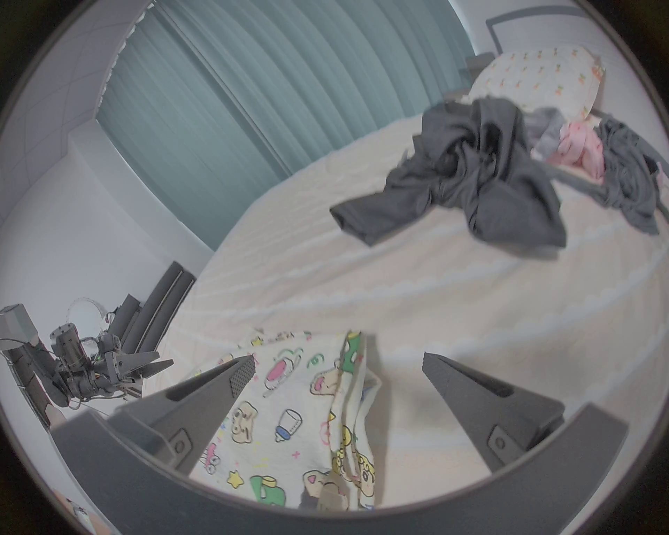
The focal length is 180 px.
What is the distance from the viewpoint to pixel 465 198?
184 millimetres

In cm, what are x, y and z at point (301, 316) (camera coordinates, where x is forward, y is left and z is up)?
(25.6, 4.7, -7.0)

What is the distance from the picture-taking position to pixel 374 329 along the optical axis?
0.615 feet

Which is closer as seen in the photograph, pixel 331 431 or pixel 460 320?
pixel 331 431

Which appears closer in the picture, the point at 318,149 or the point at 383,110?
the point at 383,110

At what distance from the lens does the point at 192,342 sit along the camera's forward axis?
410 mm

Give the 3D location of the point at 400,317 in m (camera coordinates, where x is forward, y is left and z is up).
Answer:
(0.180, -0.070, -0.052)

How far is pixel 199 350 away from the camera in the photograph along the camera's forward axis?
1.176 feet

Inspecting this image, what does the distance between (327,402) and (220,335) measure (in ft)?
1.113

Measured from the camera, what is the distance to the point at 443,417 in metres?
0.104

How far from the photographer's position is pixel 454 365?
68 mm

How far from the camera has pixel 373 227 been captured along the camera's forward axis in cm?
25.5

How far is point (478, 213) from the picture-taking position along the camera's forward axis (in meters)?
0.162

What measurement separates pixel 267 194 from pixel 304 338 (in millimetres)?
1297

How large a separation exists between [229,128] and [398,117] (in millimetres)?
1314

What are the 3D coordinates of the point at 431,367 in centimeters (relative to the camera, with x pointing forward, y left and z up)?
(8.6, -5.5, -5.6)

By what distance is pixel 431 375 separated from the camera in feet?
0.279

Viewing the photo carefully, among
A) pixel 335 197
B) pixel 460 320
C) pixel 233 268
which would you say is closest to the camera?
pixel 460 320

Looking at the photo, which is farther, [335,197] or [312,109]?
[312,109]

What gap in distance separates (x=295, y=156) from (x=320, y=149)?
0.215 meters

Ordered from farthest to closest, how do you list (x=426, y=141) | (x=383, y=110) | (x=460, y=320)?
(x=383, y=110) > (x=426, y=141) > (x=460, y=320)

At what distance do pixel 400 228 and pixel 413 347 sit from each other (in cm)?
17.3

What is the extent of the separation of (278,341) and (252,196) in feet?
5.829
